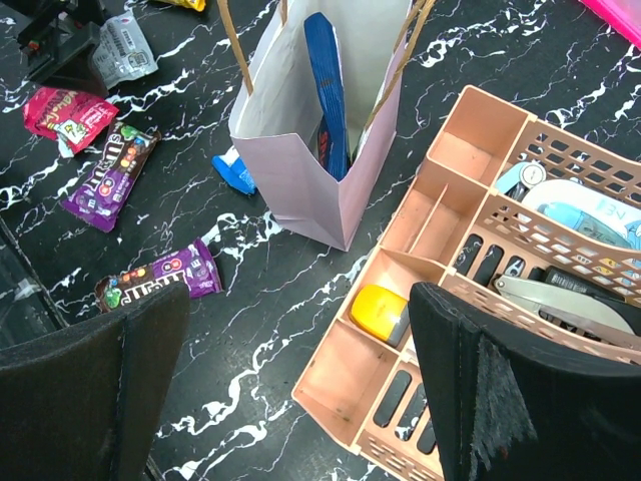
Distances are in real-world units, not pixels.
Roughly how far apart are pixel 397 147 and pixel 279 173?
212 millimetres

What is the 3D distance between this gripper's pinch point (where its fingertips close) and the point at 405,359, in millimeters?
191

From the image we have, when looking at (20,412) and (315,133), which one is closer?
(20,412)

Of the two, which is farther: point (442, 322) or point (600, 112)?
point (600, 112)

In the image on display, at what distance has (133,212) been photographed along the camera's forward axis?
446 mm

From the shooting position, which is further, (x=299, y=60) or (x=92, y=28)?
(x=92, y=28)

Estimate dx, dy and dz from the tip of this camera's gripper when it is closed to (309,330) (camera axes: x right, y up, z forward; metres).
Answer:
(-0.004, -0.072, 0.258)

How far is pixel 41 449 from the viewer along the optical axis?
0.223ft

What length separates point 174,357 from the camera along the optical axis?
0.13 metres

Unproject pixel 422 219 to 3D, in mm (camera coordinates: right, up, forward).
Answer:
(106, 25, 413)

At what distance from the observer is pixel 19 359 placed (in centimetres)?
7.1

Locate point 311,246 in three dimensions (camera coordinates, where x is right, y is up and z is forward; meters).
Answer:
(-0.010, -0.002, 0.425)

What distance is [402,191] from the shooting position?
433mm

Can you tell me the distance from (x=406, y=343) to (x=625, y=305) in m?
0.21

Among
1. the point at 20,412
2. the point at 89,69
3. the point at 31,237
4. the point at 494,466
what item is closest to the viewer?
the point at 20,412

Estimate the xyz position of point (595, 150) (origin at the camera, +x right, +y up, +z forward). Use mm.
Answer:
(240, 82, 342)

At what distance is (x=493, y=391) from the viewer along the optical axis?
0.08 metres

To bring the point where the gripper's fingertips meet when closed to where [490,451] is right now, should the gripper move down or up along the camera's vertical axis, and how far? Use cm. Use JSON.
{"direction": "down", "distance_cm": 2.8}

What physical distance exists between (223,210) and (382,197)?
0.577ft

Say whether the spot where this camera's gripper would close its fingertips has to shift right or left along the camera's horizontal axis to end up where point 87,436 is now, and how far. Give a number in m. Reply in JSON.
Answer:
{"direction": "left", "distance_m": 0.040}

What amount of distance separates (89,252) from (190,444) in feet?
0.78

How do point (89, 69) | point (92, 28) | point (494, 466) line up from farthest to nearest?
point (89, 69) → point (92, 28) → point (494, 466)

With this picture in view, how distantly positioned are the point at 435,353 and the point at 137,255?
395 mm

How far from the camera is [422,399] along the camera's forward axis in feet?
1.26

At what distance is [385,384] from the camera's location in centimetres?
30.9

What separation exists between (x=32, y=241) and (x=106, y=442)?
0.46 meters

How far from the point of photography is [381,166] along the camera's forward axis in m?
0.43
